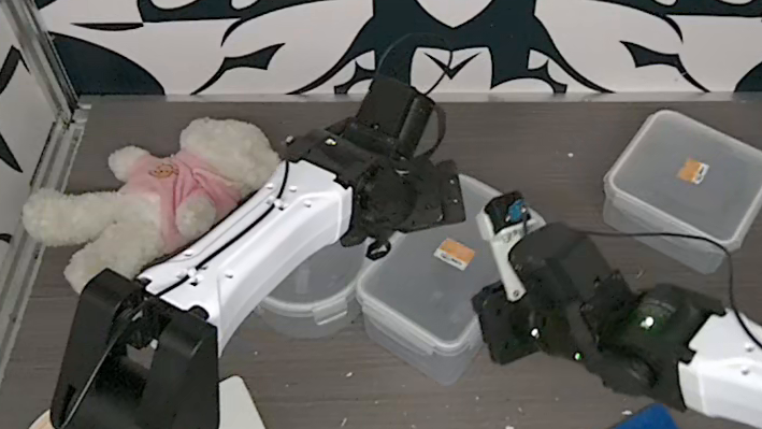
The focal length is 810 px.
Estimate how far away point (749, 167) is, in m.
1.060
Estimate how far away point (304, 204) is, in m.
0.608
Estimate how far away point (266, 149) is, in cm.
107.4
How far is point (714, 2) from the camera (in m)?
1.144
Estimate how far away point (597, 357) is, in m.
0.611
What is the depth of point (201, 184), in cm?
101.6
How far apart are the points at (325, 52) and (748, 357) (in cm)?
81.0
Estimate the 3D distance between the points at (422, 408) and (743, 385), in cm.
45.9
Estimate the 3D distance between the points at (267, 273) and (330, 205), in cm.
8.1
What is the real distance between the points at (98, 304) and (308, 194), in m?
0.174
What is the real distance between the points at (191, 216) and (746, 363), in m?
0.644
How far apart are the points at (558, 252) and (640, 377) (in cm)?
10.7
